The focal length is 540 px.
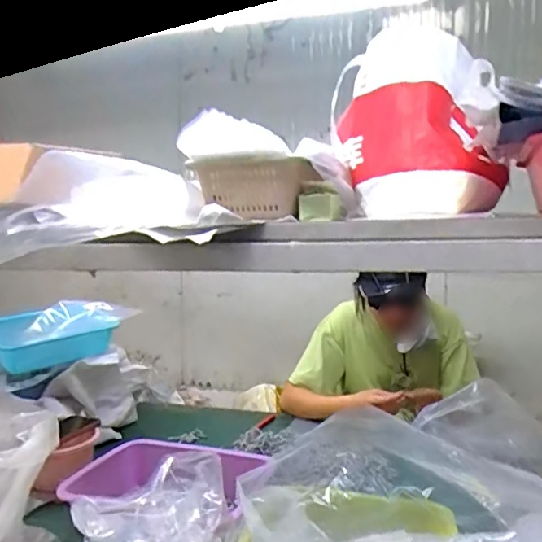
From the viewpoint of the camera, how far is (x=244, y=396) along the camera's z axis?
2073 millimetres

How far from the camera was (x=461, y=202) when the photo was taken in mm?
611

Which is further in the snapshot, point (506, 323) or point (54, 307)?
point (506, 323)

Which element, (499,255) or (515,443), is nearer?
(499,255)

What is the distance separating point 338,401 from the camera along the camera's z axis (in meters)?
1.243

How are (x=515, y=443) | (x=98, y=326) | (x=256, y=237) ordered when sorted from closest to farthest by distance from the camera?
(x=256, y=237) < (x=515, y=443) < (x=98, y=326)

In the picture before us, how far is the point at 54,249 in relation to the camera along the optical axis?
0.593 meters

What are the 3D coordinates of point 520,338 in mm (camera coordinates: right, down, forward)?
(836, 228, 1803)

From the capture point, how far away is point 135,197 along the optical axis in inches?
28.85

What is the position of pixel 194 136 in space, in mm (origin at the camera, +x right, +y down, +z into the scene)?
(-89, -157, 628)

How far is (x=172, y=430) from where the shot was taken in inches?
49.08

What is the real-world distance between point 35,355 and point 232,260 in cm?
77.6

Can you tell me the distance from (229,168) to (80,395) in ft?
2.675

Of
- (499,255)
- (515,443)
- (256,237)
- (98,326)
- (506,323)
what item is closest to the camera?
(499,255)

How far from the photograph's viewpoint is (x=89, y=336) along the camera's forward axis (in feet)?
3.870

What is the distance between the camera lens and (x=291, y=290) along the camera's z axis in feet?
6.602

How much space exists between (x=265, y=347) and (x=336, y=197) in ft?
5.620

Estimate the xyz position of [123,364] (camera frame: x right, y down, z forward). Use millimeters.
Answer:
(-354, 226, 1291)

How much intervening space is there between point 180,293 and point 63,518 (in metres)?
1.332

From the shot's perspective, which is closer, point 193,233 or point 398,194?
point 193,233

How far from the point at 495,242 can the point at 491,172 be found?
189 millimetres

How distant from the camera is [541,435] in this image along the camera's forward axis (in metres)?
0.996

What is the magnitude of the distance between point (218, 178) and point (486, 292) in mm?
1368
